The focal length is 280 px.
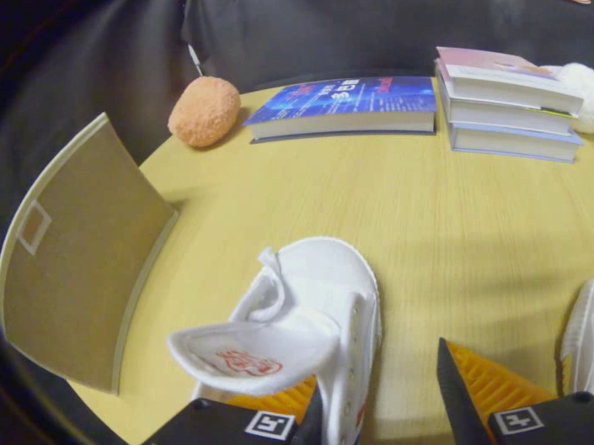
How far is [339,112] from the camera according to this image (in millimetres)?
328

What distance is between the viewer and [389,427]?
0.11 metres

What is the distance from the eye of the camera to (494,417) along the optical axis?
4.7 cm

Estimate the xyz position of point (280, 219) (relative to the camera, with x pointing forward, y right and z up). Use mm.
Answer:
(273, -17, 3)

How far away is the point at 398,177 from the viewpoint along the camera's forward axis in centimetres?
26.8

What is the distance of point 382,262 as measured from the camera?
0.20m

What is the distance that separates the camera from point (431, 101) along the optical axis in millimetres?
294

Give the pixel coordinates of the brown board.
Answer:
[79,254]

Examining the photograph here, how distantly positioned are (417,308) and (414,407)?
0.08 meters

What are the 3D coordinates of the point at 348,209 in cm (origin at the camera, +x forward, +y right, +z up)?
(25.6, 4.7, 1.5)

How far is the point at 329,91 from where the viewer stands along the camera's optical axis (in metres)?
0.40

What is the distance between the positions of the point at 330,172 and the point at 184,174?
0.839 feet

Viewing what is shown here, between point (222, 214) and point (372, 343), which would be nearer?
point (372, 343)

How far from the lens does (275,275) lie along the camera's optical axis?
0.20 metres

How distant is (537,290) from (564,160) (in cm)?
23.4

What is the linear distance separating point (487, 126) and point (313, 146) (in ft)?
0.71

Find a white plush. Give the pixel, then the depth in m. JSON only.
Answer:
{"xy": [589, 93], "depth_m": 0.173}

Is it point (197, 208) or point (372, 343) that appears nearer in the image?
point (372, 343)

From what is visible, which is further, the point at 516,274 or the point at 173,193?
the point at 173,193

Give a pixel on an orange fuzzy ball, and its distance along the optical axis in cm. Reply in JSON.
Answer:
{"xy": [206, 111], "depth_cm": 40.7}
